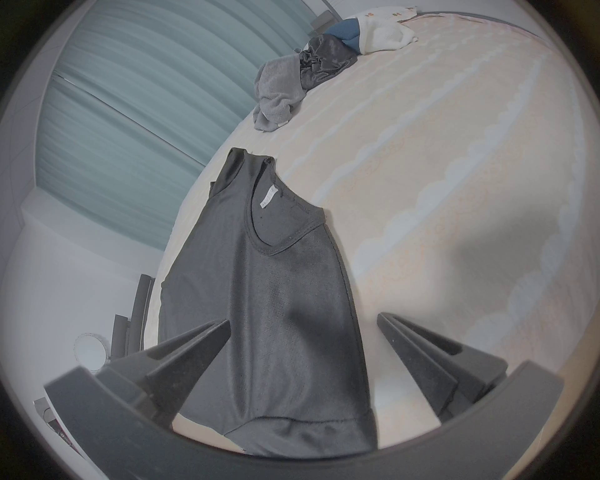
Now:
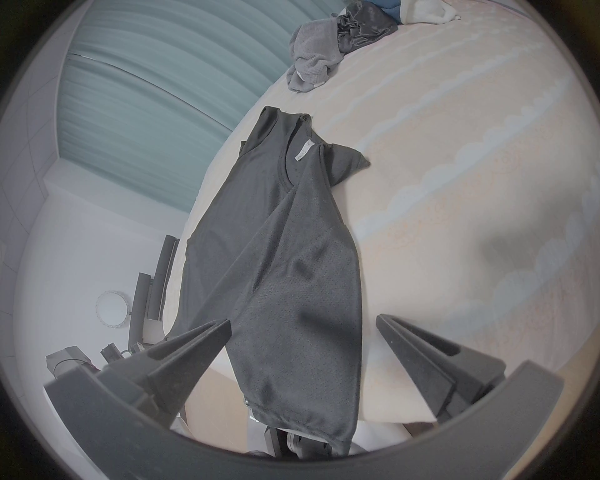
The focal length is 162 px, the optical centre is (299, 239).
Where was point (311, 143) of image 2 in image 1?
[275, 189]
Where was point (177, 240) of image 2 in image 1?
[152, 280]
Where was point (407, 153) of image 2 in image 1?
[367, 200]
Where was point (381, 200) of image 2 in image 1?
[344, 254]
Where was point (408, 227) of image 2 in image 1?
[372, 283]
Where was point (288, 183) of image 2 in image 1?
[253, 234]
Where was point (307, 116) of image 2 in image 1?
[271, 159]
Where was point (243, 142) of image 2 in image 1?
[212, 183]
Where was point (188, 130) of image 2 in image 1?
[161, 166]
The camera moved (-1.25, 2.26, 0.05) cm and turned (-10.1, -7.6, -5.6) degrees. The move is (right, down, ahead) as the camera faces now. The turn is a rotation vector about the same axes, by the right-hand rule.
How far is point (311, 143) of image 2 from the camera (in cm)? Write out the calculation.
In image 1: (275, 189)
Lens distortion: too large to triangulate
Estimated depth ~ 18.4 cm
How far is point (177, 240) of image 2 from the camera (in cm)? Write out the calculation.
In image 1: (152, 280)
Lens distortion: too large to triangulate
Estimated depth ~ 205.1 cm
